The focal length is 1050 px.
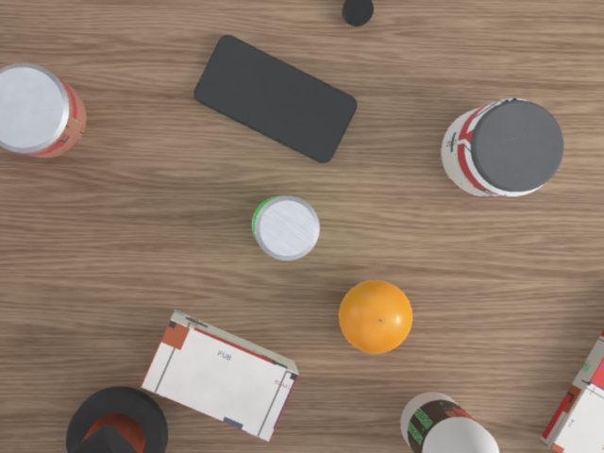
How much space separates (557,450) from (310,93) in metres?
0.401

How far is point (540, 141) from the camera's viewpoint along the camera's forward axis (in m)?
0.871

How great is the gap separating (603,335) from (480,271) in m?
0.131

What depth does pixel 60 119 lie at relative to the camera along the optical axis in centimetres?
86.0

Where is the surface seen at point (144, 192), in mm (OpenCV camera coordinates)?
(-147, -31, 975)

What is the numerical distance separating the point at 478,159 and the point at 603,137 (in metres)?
0.197

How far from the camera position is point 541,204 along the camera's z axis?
39.37 inches

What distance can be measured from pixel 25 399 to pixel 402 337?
35.4cm

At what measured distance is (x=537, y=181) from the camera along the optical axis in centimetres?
87.2

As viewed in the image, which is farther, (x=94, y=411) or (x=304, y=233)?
(x=94, y=411)

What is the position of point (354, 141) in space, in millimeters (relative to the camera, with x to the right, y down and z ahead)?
(49, -80, 987)

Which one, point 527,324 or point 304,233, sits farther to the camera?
point 527,324

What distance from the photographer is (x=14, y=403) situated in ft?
3.188

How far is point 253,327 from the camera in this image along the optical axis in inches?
38.77

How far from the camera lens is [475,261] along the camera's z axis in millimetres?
997

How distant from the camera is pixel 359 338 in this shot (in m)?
0.938
